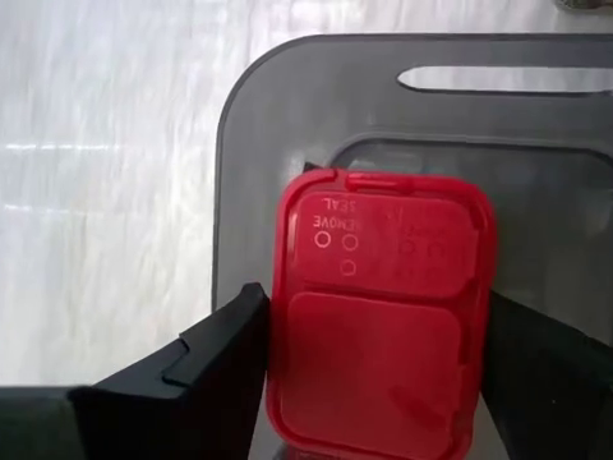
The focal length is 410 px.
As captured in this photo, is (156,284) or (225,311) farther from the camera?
(156,284)

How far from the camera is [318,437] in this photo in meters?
0.092

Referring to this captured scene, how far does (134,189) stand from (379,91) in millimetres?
119

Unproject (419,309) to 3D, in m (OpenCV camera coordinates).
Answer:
(0.024, 0.017, 0.085)

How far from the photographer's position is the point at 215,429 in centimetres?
6.7

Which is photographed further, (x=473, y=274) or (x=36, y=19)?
(x=36, y=19)

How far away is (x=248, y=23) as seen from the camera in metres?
0.179

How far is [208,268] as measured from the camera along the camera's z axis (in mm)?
190

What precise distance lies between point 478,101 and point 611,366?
0.125 m

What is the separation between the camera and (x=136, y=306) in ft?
0.656

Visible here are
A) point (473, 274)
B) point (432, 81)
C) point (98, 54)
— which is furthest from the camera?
point (98, 54)

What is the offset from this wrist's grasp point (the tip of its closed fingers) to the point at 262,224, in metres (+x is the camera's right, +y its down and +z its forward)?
(-0.035, -0.023, 0.075)

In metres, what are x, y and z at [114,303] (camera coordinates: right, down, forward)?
(-0.092, 0.035, 0.202)

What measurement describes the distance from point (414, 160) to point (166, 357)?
129 millimetres

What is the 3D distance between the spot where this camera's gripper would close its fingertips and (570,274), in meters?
0.099

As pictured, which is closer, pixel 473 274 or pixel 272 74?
pixel 473 274

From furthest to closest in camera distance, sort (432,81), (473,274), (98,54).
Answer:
1. (98,54)
2. (432,81)
3. (473,274)

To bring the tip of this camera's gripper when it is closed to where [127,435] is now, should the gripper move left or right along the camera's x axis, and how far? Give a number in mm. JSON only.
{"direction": "left", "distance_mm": 34}

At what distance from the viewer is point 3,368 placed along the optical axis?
0.722ft

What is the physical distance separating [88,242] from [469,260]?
183mm

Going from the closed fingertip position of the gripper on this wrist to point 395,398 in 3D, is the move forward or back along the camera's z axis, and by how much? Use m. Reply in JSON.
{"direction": "back", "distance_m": 0.021}

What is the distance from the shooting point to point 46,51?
0.201 m

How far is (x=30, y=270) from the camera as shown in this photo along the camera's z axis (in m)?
0.212

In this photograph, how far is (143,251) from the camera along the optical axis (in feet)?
0.646

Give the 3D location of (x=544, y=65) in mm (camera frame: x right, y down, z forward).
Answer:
(92, -63, 154)

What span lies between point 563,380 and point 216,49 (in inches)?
6.95

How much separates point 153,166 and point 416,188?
0.143 m
